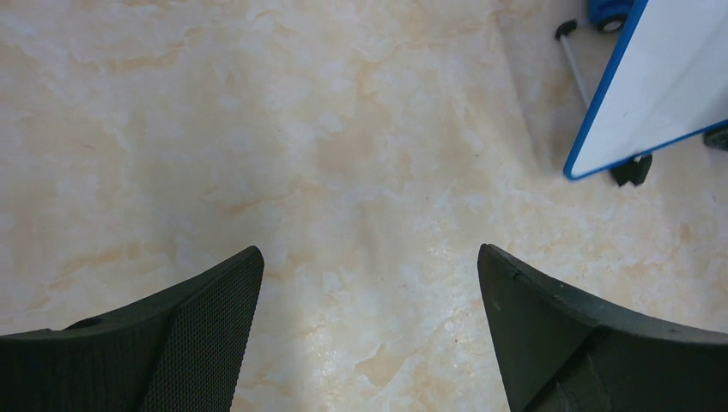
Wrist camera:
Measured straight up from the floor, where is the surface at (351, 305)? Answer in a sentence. It's 0 mm up.
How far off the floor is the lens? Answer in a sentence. It's 301 mm up.
